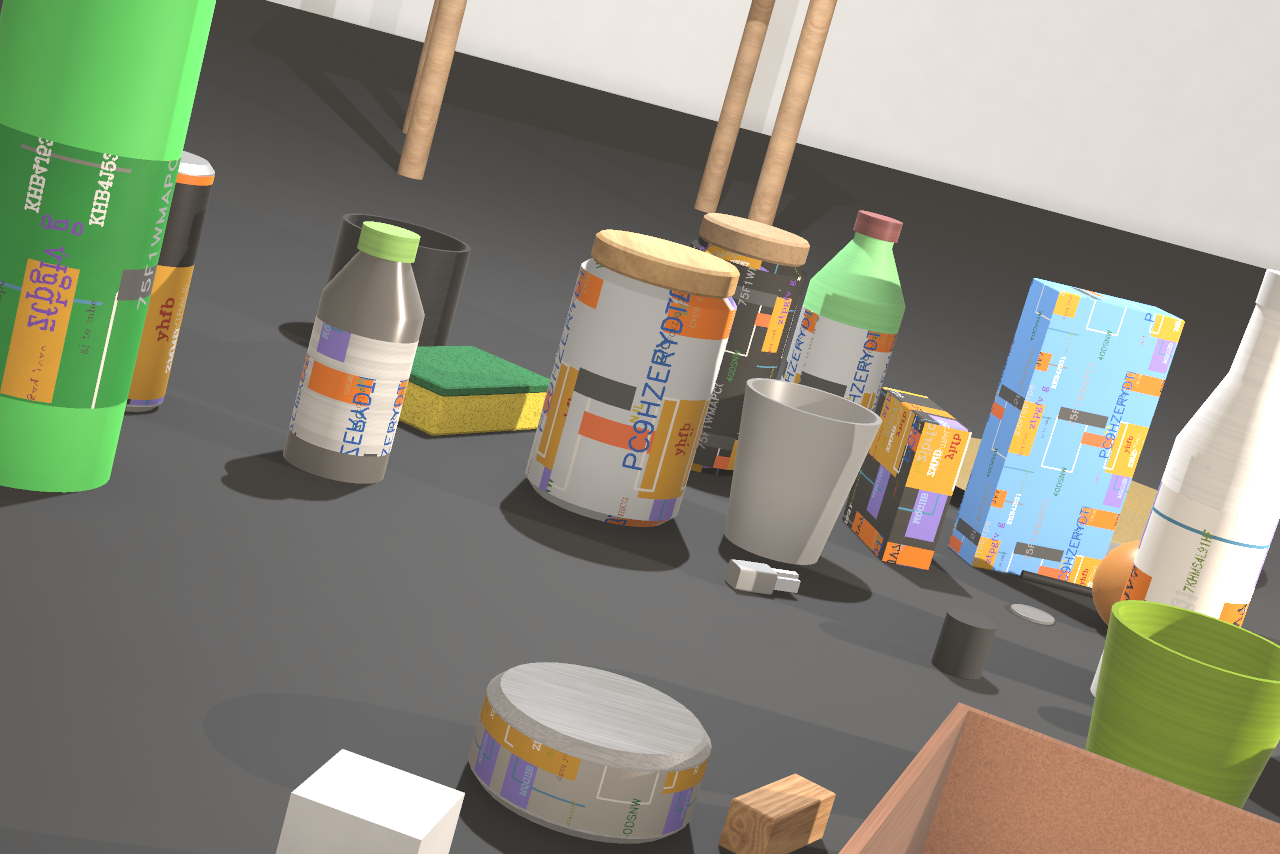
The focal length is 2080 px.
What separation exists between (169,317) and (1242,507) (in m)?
0.550

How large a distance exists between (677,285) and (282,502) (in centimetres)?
24.0

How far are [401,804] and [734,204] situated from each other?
2244mm

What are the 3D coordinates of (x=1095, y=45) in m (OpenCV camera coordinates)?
(0.927, -0.776, 4.236)

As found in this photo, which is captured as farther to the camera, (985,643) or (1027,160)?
(1027,160)

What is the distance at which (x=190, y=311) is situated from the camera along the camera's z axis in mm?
1344

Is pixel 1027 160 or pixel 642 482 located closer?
pixel 642 482

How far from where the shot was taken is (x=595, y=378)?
111.2cm

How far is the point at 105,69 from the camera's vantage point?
2.894ft

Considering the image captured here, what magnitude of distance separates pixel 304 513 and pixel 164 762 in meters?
0.310

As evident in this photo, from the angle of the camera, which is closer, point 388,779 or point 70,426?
point 388,779

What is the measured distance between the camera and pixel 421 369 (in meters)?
1.225

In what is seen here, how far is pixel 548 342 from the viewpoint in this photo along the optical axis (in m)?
1.563

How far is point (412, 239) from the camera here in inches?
41.64

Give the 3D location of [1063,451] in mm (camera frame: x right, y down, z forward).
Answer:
(254, 15, 1247)

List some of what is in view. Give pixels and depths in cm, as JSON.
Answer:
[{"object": "coin", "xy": [1032, 614], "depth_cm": 117.7}, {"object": "bottle", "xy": [359, 361], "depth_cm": 105.4}]

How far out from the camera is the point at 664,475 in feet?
3.704

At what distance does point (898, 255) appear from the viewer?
108.62 inches
